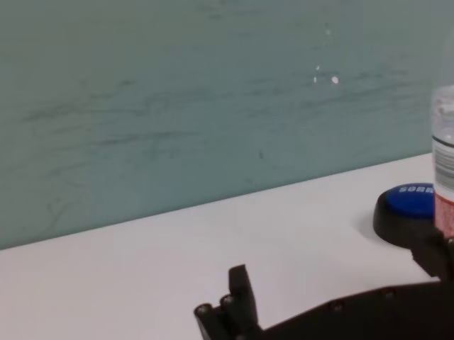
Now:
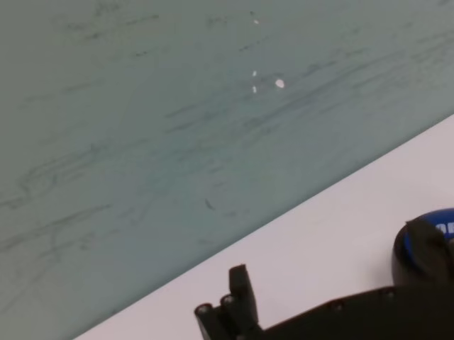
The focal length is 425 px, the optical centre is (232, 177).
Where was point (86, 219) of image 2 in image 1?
[177, 137]
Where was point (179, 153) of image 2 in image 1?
[249, 110]
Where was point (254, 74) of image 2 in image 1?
[317, 68]
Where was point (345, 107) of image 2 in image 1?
[381, 112]
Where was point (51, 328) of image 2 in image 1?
[135, 204]
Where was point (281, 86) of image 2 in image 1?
[336, 82]
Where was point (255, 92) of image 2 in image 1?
[314, 81]
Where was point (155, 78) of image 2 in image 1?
[247, 54]
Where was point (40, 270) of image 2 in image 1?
[140, 162]
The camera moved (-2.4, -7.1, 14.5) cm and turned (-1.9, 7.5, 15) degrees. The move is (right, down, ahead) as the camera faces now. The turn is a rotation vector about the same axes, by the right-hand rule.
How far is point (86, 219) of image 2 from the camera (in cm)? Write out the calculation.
Same point in image 1: (177, 137)
Lens distortion: small
Corrected for the turn = (177, 137) rotated by (1.9, -7.5, -15) degrees = (109, 145)
Parallax in y = 145 - 219 = -74 px
Pixels from centre = 145 - 177 = -32 px
Depth = (focal length × move down - pixels from centre × move ahead) / parallax = (425 × (-7.1) - (-32) × 14.5) / (-74) = (-3017.5 - (-464)) / (-74) = -2553.5 / (-74) = 34.5 cm
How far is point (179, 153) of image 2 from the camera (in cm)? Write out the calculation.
Same point in image 1: (249, 110)
Lens distortion: small
Corrected for the turn = (249, 110) rotated by (1.9, -7.5, -15) degrees = (174, 100)
Parallax in y = 100 - 153 = -53 px
Pixels from centre = 100 - 177 = -77 px
Depth = (focal length × move down - pixels from centre × move ahead) / parallax = (425 × (-7.1) - (-77) × 14.5) / (-53) = (-3017.5 - (-1116.5)) / (-53) = -1901 / (-53) = 35.9 cm
